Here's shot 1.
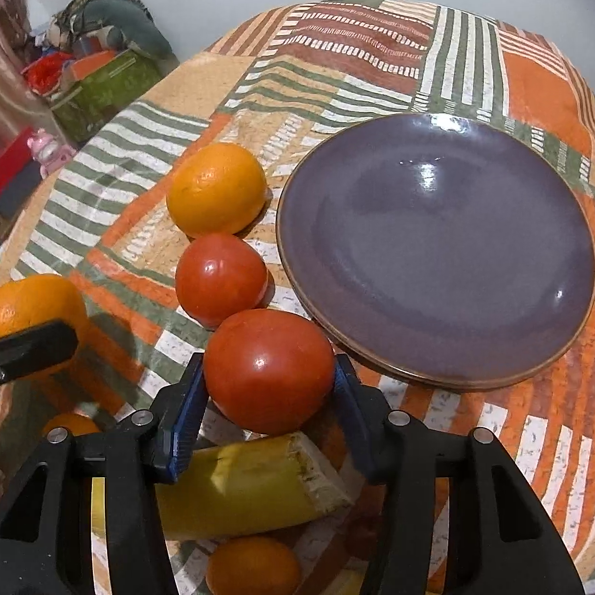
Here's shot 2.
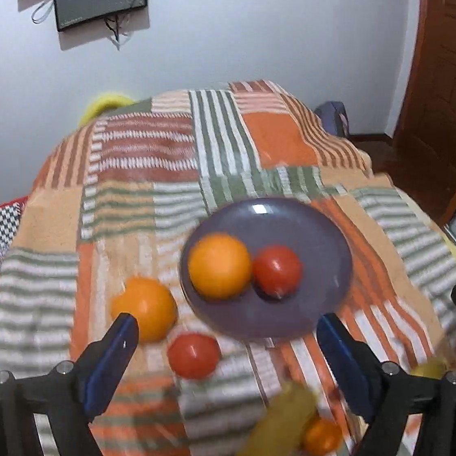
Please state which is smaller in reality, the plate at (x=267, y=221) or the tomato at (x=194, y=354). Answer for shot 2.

tomato

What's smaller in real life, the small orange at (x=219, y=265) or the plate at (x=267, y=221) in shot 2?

small orange

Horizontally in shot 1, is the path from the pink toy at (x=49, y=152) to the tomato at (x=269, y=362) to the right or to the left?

right

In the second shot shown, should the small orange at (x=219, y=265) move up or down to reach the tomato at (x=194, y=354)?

down

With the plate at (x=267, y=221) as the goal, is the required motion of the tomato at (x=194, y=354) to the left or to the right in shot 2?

right

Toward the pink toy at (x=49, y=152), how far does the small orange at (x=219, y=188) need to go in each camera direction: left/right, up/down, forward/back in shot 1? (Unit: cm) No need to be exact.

59 to the left / 33 up / 44 forward

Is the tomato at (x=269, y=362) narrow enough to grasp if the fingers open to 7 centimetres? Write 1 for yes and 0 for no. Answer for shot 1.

1

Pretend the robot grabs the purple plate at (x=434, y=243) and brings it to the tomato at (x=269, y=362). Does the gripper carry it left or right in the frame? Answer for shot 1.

left

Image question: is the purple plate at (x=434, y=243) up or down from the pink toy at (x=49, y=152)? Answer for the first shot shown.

down

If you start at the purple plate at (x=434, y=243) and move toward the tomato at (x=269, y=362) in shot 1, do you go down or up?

down

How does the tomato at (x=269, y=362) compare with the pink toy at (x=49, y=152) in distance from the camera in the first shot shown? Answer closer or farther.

closer

